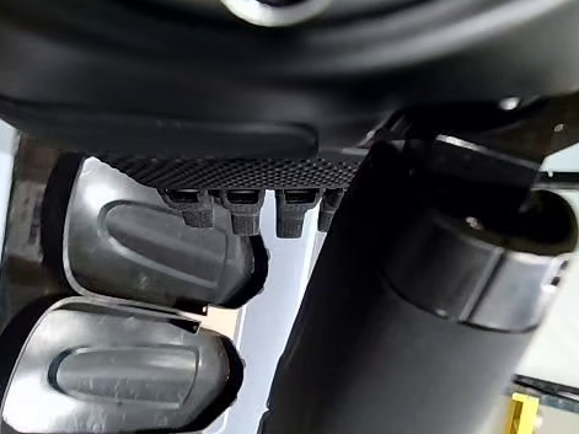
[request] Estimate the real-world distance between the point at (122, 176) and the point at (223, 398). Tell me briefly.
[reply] Roughly 31.2 centimetres.
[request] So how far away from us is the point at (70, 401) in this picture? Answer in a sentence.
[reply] The depth is 29.3 centimetres.
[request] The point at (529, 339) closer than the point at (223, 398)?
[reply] yes
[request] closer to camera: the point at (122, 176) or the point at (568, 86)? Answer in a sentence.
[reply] The point at (568, 86) is closer to the camera.
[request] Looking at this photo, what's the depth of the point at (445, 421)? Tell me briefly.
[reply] About 6.9 centimetres from the camera.
